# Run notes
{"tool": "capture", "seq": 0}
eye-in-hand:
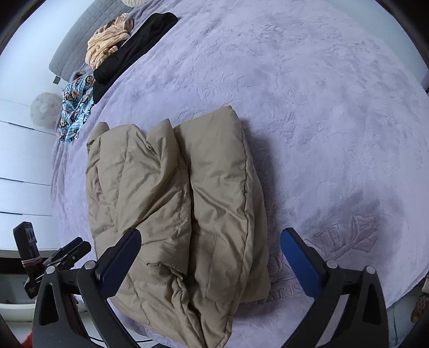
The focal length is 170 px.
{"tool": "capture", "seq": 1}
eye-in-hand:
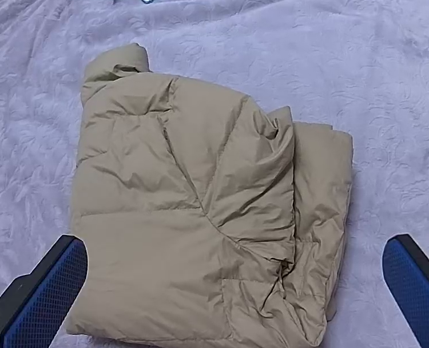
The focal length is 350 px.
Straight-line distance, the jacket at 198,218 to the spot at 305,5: 0.437 meters.
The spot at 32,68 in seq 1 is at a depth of 0.645 meters.
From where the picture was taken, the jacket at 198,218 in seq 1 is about 0.328 meters away.
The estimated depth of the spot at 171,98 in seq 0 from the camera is 0.299 meters.
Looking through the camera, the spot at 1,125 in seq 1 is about 0.578 meters away.
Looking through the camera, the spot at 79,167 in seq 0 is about 0.540 meters away.
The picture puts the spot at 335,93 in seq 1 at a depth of 0.464 meters.
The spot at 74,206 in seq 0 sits 0.530 meters from the camera.
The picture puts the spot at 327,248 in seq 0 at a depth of 0.141 meters.
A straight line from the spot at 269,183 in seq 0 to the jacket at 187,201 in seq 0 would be 0.099 meters long.
